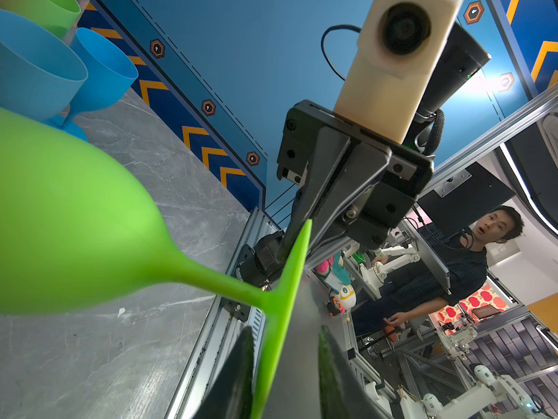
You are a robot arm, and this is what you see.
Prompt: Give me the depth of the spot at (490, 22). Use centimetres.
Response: 56.6 centimetres

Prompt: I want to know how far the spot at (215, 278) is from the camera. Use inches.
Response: 4.1 inches

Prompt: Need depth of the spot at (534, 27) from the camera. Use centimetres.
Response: 56.0 centimetres

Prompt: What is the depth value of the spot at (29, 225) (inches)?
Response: 3.2 inches

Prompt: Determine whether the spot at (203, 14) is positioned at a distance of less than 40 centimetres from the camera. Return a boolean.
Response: false

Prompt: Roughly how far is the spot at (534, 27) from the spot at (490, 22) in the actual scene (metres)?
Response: 0.109 metres

